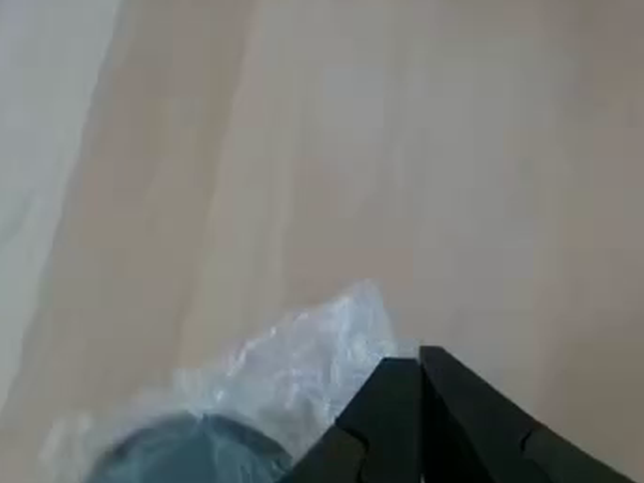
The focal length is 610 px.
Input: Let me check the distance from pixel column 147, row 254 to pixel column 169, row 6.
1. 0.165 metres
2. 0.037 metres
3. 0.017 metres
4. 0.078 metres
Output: 4. 0.078 metres
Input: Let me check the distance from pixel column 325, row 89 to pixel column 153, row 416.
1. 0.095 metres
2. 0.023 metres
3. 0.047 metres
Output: 1. 0.095 metres
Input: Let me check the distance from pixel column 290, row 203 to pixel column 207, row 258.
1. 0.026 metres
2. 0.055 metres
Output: 1. 0.026 metres
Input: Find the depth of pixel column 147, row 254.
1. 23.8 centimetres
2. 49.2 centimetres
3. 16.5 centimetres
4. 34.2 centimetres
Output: 3. 16.5 centimetres
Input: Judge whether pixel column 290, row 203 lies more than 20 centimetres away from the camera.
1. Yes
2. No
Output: 2. No
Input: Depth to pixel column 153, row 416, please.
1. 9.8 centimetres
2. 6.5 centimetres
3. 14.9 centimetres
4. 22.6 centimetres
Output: 3. 14.9 centimetres
